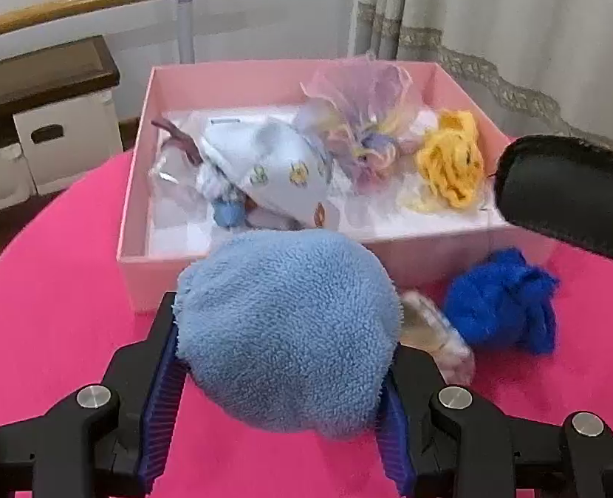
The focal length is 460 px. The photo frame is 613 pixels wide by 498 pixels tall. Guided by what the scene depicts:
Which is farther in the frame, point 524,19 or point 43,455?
point 524,19

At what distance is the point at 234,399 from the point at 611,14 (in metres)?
1.187

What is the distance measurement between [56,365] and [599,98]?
122.2cm

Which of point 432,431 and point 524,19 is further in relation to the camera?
point 524,19

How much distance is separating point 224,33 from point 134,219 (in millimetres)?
1434

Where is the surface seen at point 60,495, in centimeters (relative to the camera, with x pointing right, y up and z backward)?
(-3.4, -3.7, -5.5)

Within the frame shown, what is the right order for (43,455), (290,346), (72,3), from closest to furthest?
(43,455) → (290,346) → (72,3)

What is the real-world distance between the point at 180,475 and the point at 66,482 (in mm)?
204

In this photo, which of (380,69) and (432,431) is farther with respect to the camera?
(380,69)

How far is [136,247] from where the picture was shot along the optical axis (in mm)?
301

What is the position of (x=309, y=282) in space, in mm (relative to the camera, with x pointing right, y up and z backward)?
(1, -7, -100)

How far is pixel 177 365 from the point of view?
10.2 centimetres

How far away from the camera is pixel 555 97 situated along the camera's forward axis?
44.02 inches

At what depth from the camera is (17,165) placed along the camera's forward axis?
1.169m

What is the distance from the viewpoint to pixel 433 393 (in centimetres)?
8.7

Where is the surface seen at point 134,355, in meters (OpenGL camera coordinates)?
(-0.035, -0.023, -0.092)

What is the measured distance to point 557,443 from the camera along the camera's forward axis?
0.074m

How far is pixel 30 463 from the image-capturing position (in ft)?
0.210

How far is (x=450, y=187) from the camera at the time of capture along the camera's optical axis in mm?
345

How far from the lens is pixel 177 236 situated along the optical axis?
32.1 cm

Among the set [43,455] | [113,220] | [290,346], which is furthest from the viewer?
[113,220]

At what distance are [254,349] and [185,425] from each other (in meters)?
0.192

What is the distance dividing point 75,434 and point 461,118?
383mm
